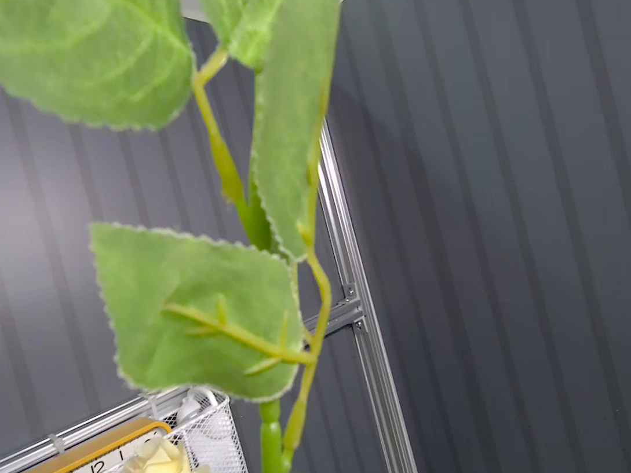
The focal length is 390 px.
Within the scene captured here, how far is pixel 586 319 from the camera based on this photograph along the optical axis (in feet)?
1.704

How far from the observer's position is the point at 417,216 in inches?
24.84

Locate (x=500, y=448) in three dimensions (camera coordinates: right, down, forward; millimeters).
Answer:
(281, 308, 610)

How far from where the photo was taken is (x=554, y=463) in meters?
0.571

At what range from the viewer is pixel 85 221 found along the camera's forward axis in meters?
0.420

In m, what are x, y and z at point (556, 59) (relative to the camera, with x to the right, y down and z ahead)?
(0.271, -0.185, 0.505)

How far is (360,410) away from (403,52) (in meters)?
0.555

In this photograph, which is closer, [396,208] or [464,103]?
[464,103]

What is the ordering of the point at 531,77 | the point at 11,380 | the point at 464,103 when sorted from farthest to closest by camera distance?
the point at 464,103, the point at 531,77, the point at 11,380

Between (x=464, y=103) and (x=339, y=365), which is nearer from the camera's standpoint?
(x=464, y=103)

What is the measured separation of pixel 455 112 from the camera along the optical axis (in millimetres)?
578

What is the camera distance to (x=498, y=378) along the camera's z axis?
594mm

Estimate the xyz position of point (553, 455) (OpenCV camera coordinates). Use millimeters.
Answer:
(333, 293, 570)

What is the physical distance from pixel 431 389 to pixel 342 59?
533mm

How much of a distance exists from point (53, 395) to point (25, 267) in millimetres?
127

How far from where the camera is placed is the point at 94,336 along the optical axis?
399 mm

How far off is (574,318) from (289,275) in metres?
0.569

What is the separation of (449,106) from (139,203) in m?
0.435

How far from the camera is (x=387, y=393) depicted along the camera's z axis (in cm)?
70.6

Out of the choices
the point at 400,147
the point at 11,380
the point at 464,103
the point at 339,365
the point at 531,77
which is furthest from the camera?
the point at 339,365

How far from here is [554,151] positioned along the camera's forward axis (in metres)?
0.515

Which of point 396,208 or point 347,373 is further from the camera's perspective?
point 347,373

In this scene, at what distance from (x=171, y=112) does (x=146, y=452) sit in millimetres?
271
